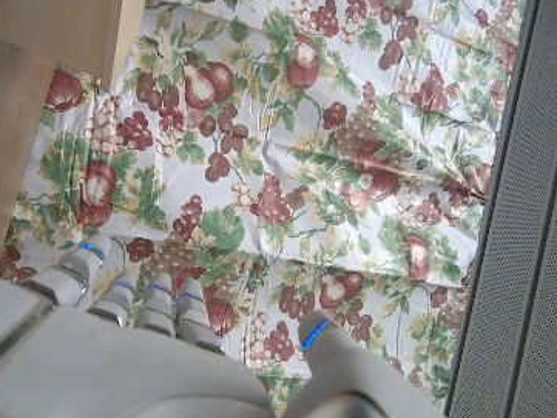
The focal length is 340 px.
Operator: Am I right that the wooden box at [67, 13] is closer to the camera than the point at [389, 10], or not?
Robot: yes
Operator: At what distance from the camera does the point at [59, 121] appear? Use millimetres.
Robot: 488
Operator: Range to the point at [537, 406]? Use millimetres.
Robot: 1249
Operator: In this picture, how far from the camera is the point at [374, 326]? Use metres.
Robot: 0.723
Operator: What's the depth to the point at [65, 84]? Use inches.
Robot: 19.6
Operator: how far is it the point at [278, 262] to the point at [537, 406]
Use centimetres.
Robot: 117.5
